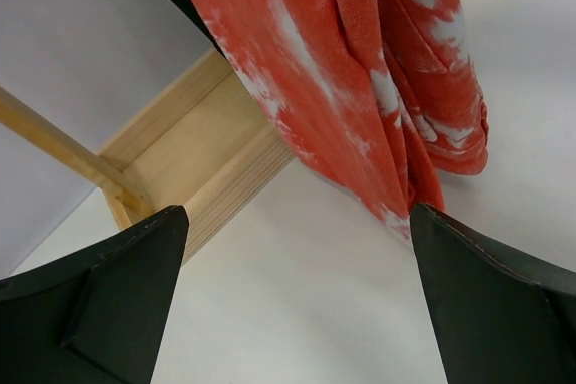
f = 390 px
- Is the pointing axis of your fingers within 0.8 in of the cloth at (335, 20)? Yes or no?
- no
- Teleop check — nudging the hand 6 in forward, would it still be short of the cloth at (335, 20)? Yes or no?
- no
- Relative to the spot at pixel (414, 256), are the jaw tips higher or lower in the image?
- higher
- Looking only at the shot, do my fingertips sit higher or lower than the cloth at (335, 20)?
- lower
